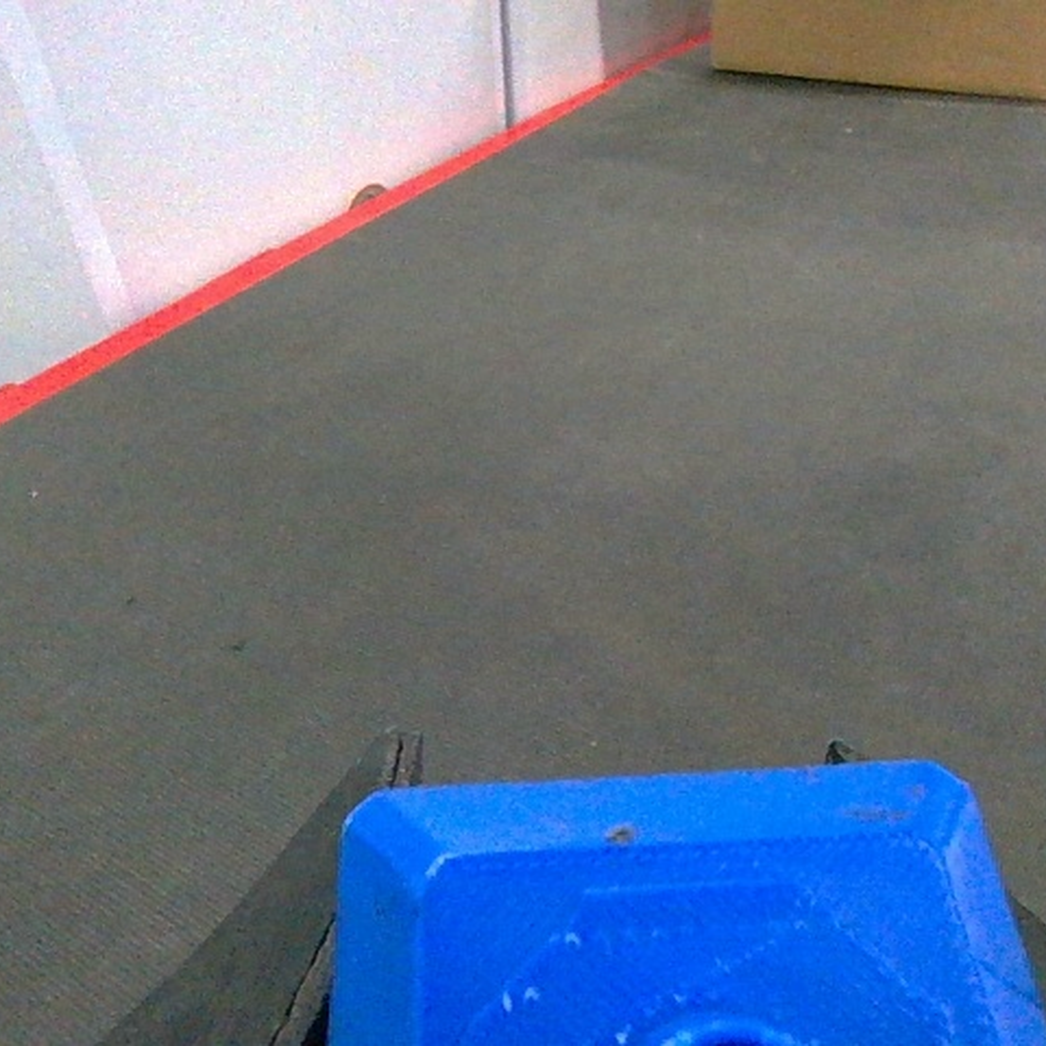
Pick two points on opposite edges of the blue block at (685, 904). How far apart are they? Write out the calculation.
Physical size ≈ 4.7 cm
Edge pixels: (338, 904), (1005, 904)
Size in the image = 1005 - 338 = 667 px
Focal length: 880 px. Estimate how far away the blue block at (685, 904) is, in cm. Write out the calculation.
Depth = focal length × physical size / size in the image = 880 × 4.7 / 667 = 6.2 cm
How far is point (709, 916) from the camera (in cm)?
5.9
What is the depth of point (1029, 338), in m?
0.61
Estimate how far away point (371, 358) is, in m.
0.62
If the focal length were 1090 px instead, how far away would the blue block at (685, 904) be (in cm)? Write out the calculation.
Depth = focal length × physical size / size in the image = 1090 × 4.7 / 667 = 7.7 cm
